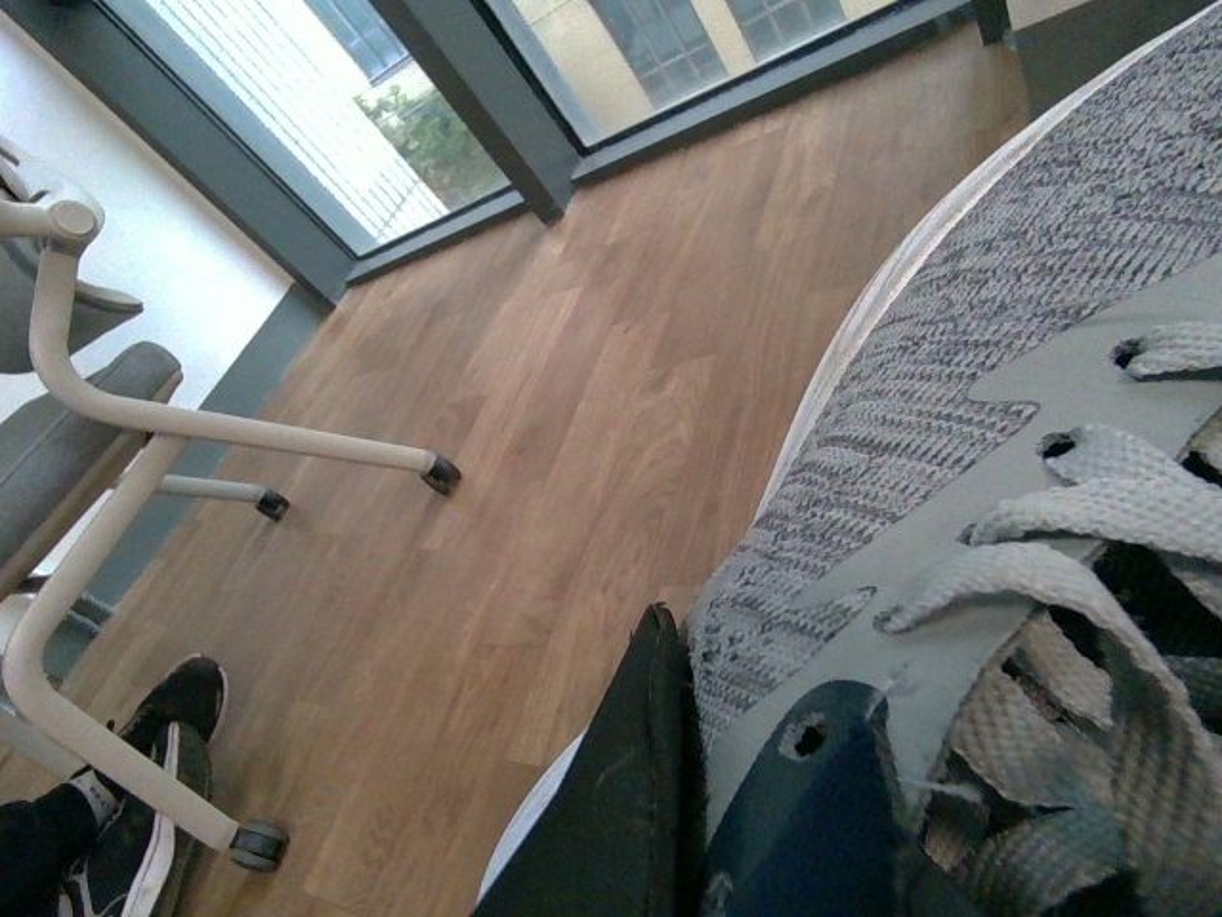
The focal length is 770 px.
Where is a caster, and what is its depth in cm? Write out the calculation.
Position in the image: (260, 841)
Opposite edges: (236, 837), (282, 855)
Size in the image = sqrt((282 - 236)^2 + (855 - 837)^2) = 49 px
Real size: about 5.5 cm
Distance = focal length * real size / size in the image = 770 * 5.5 / 49 = 86.4 cm
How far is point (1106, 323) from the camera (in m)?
0.086
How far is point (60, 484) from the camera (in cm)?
70.9
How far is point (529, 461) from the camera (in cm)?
105.0
